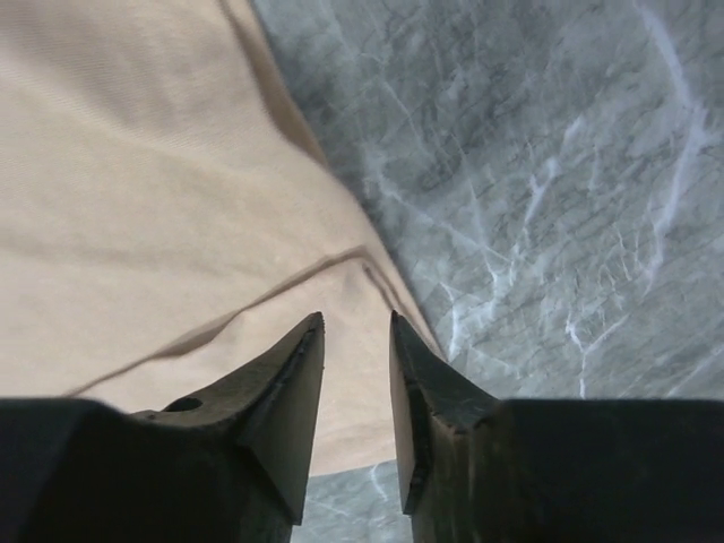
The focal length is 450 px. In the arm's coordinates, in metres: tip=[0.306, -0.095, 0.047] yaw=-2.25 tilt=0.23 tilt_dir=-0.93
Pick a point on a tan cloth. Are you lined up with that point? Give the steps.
Tan cloth: at (177, 226)
Spot straight below the gripper: (353, 262)
Error right in the picture ~ -0.064 m
Error up in the picture ~ 0.020 m
Picture right, in the arm's axes = (cos(yaw), sin(yaw)) = (cos(-2.25), sin(-2.25)) = (-0.628, -0.778)
Picture up, in the arm's axes = (-sin(yaw), cos(yaw)) = (0.778, -0.628)
Move = error right * picture right + error up * picture up = -0.064 * (-0.628, -0.778) + 0.020 * (0.778, -0.628) = (0.056, 0.037) m
New position = tip + move = (0.306, -0.095) + (0.056, 0.037) = (0.362, -0.058) m
Distance to move = sqrt(0.056**2 + 0.037**2) = 0.067 m
Lined up (within 0.02 m)? 0.067 >= 0.02, so no
